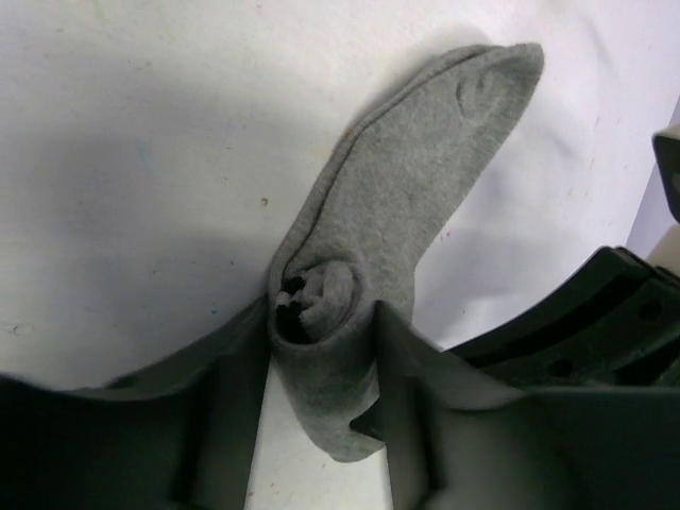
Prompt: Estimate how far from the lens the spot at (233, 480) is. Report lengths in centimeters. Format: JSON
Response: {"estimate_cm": 9.0}

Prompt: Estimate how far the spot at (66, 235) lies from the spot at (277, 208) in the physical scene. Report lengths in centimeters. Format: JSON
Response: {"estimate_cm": 6.4}

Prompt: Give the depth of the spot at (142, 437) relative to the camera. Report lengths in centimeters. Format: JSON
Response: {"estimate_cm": 5.2}

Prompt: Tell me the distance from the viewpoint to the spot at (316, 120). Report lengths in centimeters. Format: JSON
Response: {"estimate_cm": 14.5}

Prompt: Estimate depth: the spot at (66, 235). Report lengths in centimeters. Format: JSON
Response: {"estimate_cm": 10.2}

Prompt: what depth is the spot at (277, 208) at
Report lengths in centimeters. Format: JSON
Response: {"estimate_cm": 14.5}

